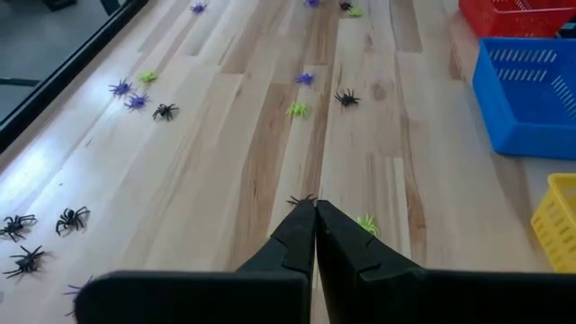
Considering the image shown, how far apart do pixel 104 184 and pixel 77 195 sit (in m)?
0.030

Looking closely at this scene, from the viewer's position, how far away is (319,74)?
0.427 meters

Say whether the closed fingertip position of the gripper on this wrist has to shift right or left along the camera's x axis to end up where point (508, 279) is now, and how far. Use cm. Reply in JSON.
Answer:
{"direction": "right", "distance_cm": 1.7}

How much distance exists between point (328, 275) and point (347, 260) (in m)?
0.020

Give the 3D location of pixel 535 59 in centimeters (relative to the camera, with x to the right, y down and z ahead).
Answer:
(30.6, -13.1, 36.0)

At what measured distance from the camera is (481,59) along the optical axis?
35.1 cm

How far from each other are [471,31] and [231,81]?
1.296ft

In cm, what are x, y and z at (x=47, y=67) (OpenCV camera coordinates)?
(-179.1, -71.4, 212.6)

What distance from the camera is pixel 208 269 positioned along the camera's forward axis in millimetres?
265

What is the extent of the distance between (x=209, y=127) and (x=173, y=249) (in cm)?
16.2

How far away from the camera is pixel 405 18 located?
0.510m

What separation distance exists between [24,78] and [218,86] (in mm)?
2484

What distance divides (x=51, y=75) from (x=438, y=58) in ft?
1.970

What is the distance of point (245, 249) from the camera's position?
274 mm

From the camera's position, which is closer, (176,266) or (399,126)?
(176,266)

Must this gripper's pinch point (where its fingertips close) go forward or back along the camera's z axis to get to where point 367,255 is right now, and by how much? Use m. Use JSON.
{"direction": "back", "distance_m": 0.045}

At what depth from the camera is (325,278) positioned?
8.5cm

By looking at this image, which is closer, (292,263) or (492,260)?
(292,263)

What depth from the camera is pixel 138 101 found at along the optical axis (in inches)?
16.51

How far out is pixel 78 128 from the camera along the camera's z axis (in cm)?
39.3

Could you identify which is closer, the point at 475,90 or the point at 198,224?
the point at 198,224

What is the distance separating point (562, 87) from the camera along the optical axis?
35.3 cm

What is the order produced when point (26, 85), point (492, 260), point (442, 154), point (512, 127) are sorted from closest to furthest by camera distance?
point (492, 260), point (512, 127), point (442, 154), point (26, 85)

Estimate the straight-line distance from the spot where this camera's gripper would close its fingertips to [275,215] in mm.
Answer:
188

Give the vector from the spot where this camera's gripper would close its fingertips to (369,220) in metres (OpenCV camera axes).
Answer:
(0.067, 0.035, 0.173)

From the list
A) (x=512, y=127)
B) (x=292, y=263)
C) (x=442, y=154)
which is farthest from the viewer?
(x=442, y=154)

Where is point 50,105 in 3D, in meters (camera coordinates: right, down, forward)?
(-0.356, -0.088, 0.429)
